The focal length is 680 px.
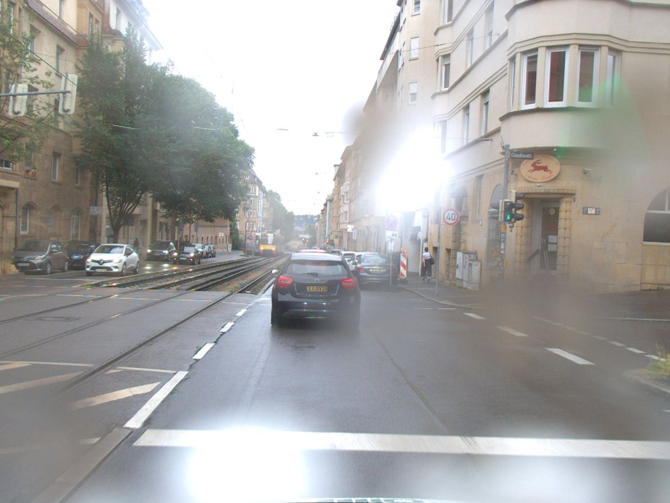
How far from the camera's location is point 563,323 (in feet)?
46.7

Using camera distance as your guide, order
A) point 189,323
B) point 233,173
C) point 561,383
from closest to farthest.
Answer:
1. point 561,383
2. point 189,323
3. point 233,173

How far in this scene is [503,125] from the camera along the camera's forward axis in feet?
72.8

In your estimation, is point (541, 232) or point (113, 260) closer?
point (541, 232)

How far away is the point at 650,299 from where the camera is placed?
18.3 m

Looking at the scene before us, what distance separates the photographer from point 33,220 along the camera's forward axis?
40153 mm

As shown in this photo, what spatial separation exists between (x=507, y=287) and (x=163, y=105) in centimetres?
2995

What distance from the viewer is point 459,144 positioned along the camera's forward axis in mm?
31500

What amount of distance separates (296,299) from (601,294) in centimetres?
1158

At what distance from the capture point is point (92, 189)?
52.9m

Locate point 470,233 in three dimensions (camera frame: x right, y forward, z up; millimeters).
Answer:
(5624, 28125, 726)

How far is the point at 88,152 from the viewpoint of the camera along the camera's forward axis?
141 ft

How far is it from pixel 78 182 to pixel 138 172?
28.6ft

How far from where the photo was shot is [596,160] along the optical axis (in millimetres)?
20631

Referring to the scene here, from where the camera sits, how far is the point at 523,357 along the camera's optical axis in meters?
10.1

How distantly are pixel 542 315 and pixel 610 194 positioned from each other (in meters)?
6.51

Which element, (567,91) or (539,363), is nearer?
(539,363)

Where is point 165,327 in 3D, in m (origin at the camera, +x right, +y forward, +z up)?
(-3.03, 12.07, -1.29)

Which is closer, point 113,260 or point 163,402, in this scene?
point 163,402

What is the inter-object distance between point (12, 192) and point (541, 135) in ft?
94.3

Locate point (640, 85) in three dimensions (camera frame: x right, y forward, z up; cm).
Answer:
(937, 2069, 484)

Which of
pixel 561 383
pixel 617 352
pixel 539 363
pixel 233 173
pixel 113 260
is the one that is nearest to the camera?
pixel 561 383

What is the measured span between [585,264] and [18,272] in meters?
21.4
